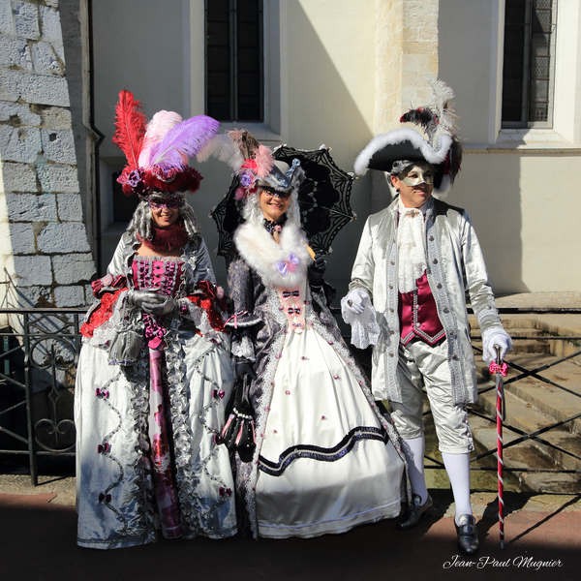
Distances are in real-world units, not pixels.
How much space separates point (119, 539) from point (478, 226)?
7861mm

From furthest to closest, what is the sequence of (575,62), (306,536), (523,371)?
1. (575,62)
2. (523,371)
3. (306,536)

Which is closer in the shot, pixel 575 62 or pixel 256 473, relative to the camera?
pixel 256 473

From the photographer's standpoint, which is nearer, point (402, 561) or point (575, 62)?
point (402, 561)

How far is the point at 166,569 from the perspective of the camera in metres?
2.72

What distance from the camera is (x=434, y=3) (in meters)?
7.35

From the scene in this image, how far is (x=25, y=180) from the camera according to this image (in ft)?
18.3

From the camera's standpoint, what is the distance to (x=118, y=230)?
846 centimetres

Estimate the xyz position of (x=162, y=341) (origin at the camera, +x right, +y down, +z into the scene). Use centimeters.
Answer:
(-66, 26, 294)

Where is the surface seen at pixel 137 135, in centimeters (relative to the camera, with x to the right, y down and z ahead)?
(-79, -81, 297)

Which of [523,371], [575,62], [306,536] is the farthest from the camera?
[575,62]

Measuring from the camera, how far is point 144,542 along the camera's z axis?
287cm

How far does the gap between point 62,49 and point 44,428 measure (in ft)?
12.5

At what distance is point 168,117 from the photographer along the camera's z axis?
9.78ft

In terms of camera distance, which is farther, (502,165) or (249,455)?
(502,165)

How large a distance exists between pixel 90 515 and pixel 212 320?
3.71 ft

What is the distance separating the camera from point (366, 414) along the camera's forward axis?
2906 mm

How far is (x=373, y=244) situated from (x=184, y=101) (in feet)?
20.1

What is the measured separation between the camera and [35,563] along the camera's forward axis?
2812mm

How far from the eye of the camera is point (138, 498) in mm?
2850

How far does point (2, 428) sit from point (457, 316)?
3.16m

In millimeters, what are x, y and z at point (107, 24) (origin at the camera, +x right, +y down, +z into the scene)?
(-2598, -3764, 8125)

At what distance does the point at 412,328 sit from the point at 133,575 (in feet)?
5.89
